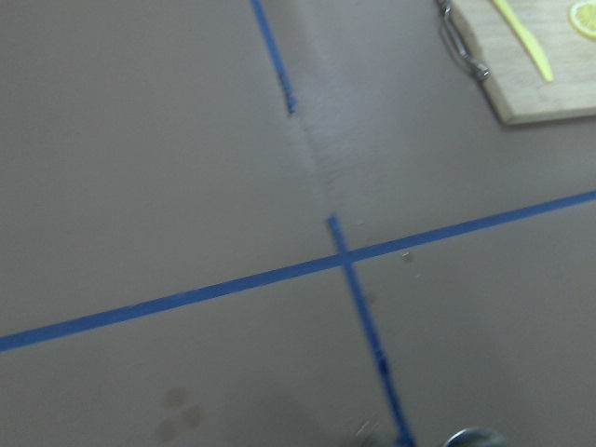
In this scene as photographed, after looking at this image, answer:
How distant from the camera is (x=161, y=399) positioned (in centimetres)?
29.3

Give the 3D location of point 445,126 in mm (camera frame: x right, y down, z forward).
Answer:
(154, -105, 454)

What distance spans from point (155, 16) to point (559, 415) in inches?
20.17

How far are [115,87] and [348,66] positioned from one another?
0.761 feet

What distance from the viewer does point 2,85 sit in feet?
1.188

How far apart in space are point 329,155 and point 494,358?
22.7 cm

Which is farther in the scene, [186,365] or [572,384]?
[572,384]

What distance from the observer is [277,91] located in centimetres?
42.4

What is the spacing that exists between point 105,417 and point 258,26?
0.384 meters

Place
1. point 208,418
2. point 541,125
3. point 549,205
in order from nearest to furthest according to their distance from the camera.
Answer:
point 208,418, point 549,205, point 541,125

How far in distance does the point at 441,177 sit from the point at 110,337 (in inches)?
12.76

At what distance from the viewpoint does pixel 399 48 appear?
0.486m

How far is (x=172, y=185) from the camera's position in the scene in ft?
1.179

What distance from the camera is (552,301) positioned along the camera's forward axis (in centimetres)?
39.5

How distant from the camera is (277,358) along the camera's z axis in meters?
0.321

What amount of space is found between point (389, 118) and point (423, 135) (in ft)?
0.126

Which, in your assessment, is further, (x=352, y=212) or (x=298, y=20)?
(x=298, y=20)

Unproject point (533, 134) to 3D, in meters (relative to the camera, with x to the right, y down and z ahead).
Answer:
(0.259, -0.101, 0.477)

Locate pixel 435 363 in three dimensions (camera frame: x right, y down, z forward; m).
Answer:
(0.109, 0.110, 0.346)

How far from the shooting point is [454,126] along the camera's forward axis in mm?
457

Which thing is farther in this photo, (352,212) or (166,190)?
(352,212)

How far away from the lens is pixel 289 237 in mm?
363

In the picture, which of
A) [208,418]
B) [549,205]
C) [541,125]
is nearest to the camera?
[208,418]
